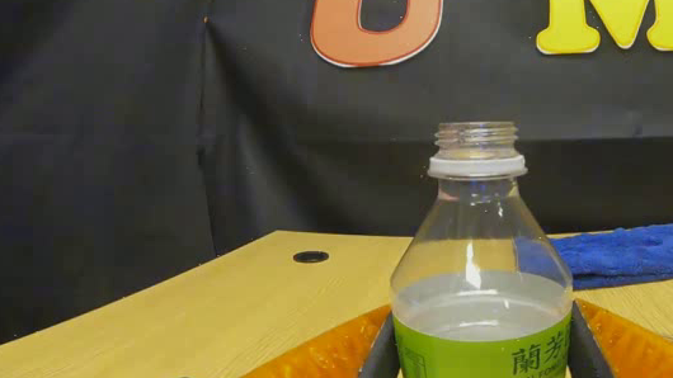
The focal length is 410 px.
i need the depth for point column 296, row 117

728 millimetres

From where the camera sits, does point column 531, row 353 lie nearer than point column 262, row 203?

yes

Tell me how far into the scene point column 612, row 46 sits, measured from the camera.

477 millimetres

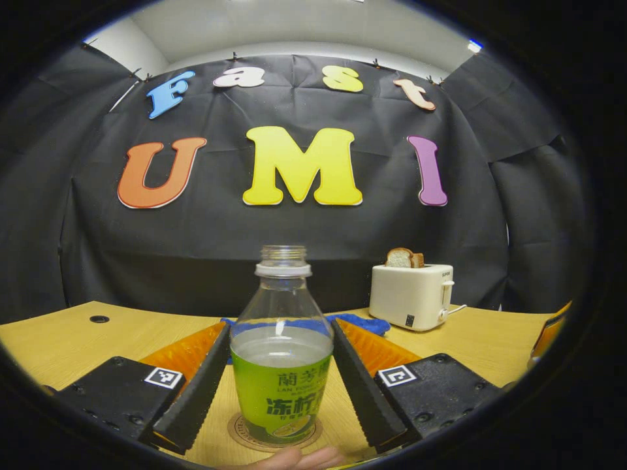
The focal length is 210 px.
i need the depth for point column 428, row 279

356 millimetres

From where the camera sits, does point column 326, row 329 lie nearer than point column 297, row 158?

yes

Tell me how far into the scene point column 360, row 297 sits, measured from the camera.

551 millimetres

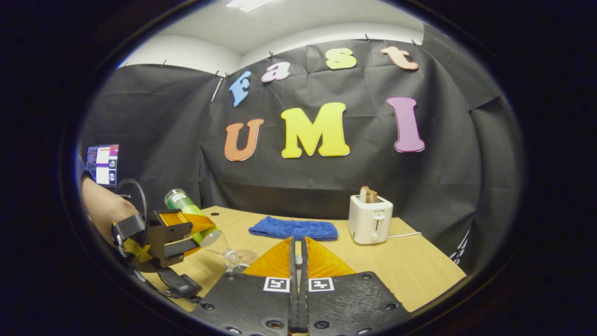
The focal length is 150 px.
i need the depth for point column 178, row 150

890 millimetres

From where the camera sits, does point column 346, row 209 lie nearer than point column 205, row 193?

yes

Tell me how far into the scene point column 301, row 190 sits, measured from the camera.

714 millimetres

